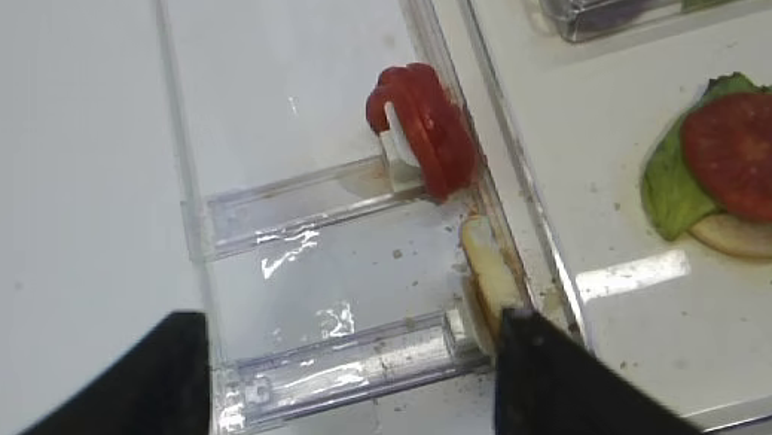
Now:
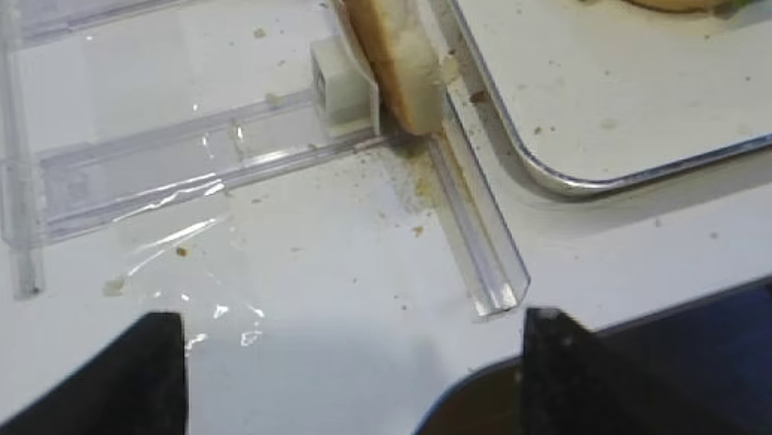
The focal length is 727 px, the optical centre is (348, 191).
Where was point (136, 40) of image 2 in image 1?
[301, 258]
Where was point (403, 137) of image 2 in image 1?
hidden
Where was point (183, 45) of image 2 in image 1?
[338, 264]
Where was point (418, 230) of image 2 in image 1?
out of view
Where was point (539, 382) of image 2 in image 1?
on the gripper
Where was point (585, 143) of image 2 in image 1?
[662, 378]
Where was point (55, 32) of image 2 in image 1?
[240, 247]
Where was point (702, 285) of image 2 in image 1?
out of view
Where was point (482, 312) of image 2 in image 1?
out of view
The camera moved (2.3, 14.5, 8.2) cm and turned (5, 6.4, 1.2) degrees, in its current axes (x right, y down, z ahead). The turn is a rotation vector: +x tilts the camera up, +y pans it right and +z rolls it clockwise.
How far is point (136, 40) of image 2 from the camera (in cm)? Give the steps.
Match in image 1: (301, 258)
Lens distortion: small
With the camera's turn undone = (301, 258) rotated by (-5, -6.4, -1.2) degrees = (220, 326)
Disparity in y = 326 - 40 = 286 px
Pixels from centre = 326 - 191 = 135 px
Depth = (focal length * move down - pixels from centre * move ahead) / disparity = (727 * 14.5 - 135 * 8.2) / 286 = (10541.5 - 1107) / 286 = 9434.5 / 286 = 33.0 cm
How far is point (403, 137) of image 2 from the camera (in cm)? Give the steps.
Match in image 1: hidden, so can't triangulate
Estimated depth: about 30.6 cm
